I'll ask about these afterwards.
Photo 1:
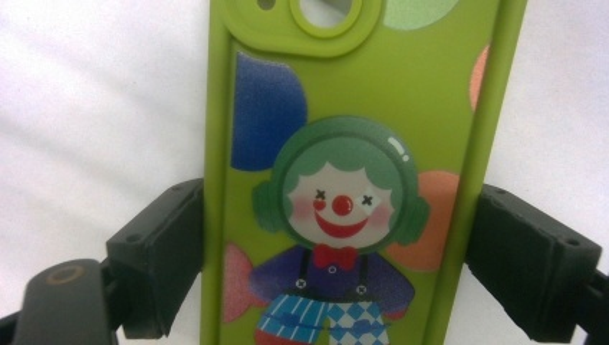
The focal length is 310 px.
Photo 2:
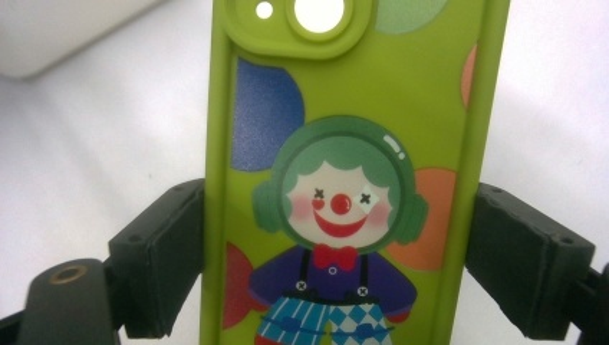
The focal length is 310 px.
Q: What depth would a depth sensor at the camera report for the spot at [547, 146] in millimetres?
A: 170 mm
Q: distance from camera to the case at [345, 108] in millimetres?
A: 76 mm
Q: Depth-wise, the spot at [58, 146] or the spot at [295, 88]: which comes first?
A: The spot at [295, 88]
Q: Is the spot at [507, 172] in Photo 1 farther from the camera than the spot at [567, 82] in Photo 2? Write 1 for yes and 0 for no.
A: 0
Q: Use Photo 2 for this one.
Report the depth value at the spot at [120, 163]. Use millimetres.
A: 192 mm
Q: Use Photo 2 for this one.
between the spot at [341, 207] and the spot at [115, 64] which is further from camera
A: The spot at [115, 64]
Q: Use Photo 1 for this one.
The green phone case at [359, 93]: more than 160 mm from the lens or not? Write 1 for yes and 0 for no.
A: 0
